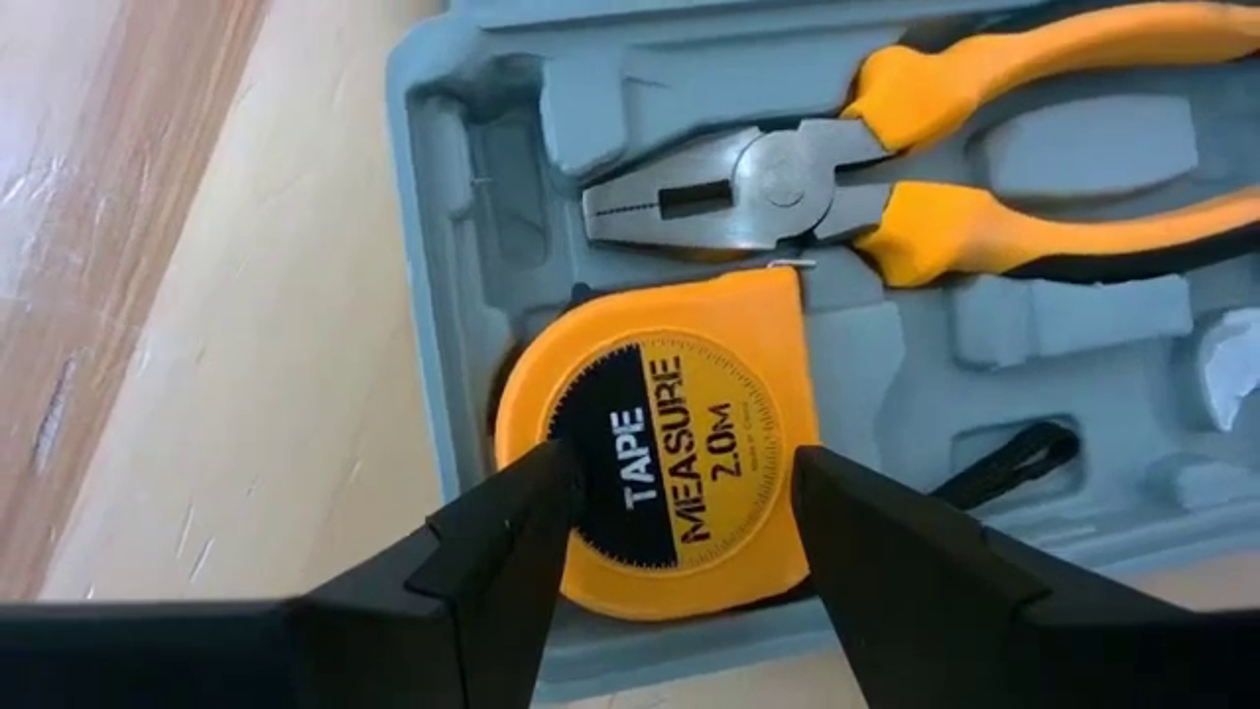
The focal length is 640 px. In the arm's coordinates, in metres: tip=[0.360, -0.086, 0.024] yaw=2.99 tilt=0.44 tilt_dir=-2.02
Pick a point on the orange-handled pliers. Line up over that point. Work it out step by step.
Orange-handled pliers: at (741, 190)
Where the gripper would land: (694, 471)
Error right in the image ~ 0.009 m
Error up in the image ~ 0.051 m
Image right, in the arm's axes = (cos(yaw), sin(yaw)) = (cos(2.99), sin(2.99)) = (-0.989, 0.151)
Image up, in the arm's axes = (-sin(yaw), cos(yaw)) = (-0.151, -0.989)
Move = error right * image right + error up * image up = 0.009 * (-0.989, 0.151) + 0.051 * (-0.151, -0.989) = (-0.017, -0.049) m
New position = tip + move = (0.360, -0.086) + (-0.017, -0.049) = (0.343, -0.135) m
Length of the move = sqrt((-0.017)**2 + (-0.049)**2) = 0.052 m
Lined up before the move (within 0.02 m)? 0.052 >= 0.02, so no
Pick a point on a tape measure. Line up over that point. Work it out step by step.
Tape measure: at (662, 377)
Where the gripper would land: (694, 471)
Error right in the image ~ -0.007 m
Error up in the image ~ 0.016 m
Image right, in the arm's axes = (cos(yaw), sin(yaw)) = (cos(2.99), sin(2.99)) = (-0.989, 0.151)
Image up, in the arm's axes = (-sin(yaw), cos(yaw)) = (-0.151, -0.989)
Move = error right * image right + error up * image up = -0.007 * (-0.989, 0.151) + 0.016 * (-0.151, -0.989) = (0.005, -0.017) m
New position = tip + move = (0.360, -0.086) + (0.005, -0.017) = (0.365, -0.103) m
Length of the move = sqrt(0.005**2 + (-0.017)**2) = 0.018 m
Lined up before the move (within 0.02 m)? 0.018 < 0.02, so yes
